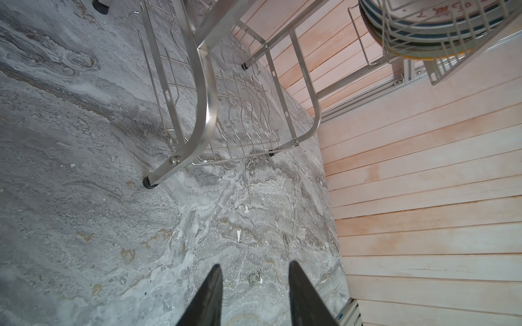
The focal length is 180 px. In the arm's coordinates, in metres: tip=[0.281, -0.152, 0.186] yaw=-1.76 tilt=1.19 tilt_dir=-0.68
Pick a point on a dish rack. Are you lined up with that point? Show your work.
Dish rack: at (234, 122)
Going straight down, the gripper lands at: (134, 271)
Gap right in the image ≈ 0.118 m
Gap up in the image ≈ 0.262 m
Image right, in the arm's axes = (cos(yaw), sin(yaw)) = (cos(-1.76), sin(-1.76)) = (-0.188, -0.982)
Image up, in the arm's axes = (-sin(yaw), cos(yaw)) = (0.982, -0.188)
Move = gap right · image right + gap up · image up = 0.118 · (-0.188, -0.982) + 0.262 · (0.982, -0.188) = (0.235, -0.165) m
Goal = tip + move = (0.281, -0.152) + (0.235, -0.165) = (0.516, -0.317) m
Length of the move = √(0.235² + (-0.165)²) = 0.287 m
Lined up (within 0.02 m)? 0.287 ≥ 0.02, so no
